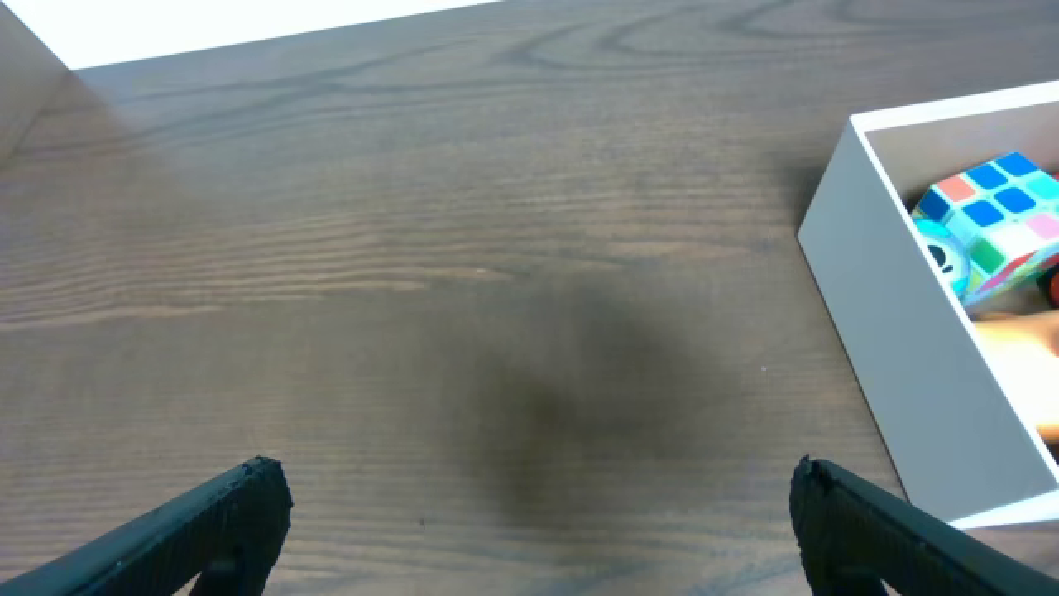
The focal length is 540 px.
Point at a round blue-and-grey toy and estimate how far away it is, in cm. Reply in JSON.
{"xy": [947, 249], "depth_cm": 27.1}
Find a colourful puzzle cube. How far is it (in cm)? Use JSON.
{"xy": [995, 204], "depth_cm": 28.0}
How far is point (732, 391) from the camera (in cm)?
31.1
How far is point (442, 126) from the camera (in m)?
0.462
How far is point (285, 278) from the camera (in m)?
0.400
